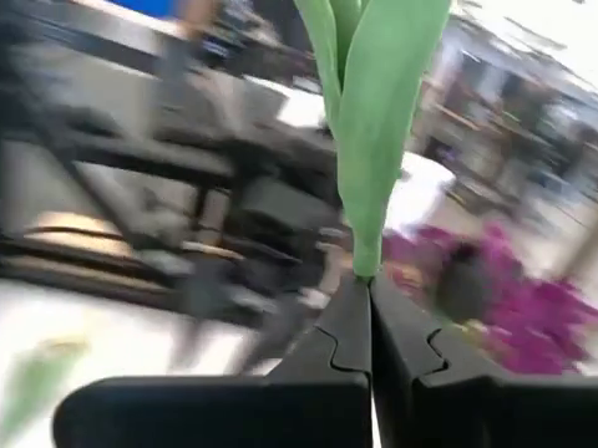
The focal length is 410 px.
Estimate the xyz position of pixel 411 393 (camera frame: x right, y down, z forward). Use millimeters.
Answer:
(18, 27, 63)

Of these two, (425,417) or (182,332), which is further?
(182,332)

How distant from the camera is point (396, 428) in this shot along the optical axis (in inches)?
2.90

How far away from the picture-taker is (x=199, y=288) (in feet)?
0.984

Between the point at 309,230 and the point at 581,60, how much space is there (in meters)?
3.519

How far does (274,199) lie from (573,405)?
276 mm

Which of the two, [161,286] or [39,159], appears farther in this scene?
[161,286]

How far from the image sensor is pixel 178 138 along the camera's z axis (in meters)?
0.867

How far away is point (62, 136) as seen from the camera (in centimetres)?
42.3

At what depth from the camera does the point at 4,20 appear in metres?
0.361

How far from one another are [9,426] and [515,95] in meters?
3.641

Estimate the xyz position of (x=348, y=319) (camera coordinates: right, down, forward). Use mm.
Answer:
(10, 18, 76)

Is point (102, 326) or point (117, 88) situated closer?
point (102, 326)

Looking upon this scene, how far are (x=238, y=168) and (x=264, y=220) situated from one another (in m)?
0.591

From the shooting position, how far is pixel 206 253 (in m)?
0.314

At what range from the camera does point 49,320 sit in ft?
1.518

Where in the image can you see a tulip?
(368, 112)

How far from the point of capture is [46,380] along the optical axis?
0.389 meters
